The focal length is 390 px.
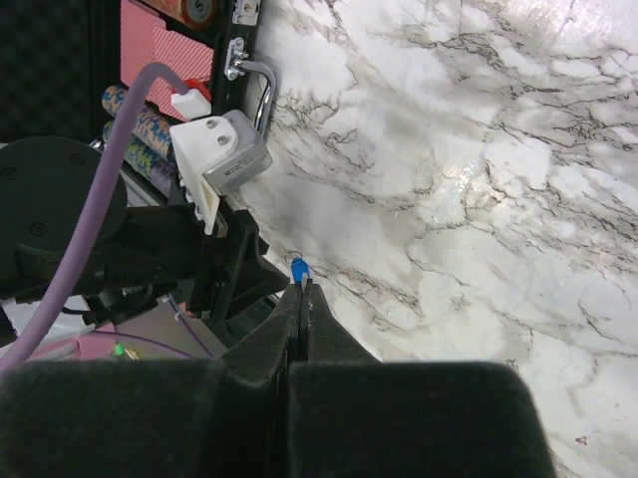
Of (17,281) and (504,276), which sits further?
(504,276)

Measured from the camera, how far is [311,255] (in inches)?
15.67

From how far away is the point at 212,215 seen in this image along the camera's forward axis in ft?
0.830

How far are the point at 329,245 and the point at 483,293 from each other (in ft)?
0.480

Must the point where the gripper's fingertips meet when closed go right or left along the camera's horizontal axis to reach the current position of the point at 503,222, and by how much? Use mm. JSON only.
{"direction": "right", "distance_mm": 134}

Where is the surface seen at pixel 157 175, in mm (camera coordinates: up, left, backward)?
(74, 187, -444)

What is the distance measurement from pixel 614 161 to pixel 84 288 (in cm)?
32.6

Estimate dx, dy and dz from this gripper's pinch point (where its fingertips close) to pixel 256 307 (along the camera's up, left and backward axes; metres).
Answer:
(-0.062, 0.074, -0.336)

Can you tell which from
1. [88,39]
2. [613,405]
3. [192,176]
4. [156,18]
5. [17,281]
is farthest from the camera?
[88,39]

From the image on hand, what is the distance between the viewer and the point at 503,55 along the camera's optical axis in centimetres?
24.1

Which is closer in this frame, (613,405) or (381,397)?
(381,397)

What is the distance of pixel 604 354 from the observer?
259mm

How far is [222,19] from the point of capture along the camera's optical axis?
31.8cm

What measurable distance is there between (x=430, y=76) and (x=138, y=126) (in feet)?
1.063

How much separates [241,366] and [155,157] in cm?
43.3

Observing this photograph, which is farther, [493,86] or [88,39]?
[88,39]

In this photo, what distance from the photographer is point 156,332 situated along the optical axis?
68.7 cm

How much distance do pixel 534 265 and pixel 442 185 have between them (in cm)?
8.5

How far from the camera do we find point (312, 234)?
1.273ft

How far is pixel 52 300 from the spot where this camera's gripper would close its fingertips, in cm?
11.3

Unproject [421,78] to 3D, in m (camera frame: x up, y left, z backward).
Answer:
(0.116, -0.071, -0.276)

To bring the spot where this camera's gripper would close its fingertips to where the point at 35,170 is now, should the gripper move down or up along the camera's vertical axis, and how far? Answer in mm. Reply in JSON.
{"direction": "up", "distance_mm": 51}

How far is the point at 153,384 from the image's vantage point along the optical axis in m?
0.033

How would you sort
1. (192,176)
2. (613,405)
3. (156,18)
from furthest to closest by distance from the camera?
(156,18), (613,405), (192,176)

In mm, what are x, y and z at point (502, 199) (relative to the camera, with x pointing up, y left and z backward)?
(29, -125, -269)

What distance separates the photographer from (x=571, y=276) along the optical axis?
0.842ft

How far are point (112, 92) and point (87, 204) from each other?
36.1 centimetres
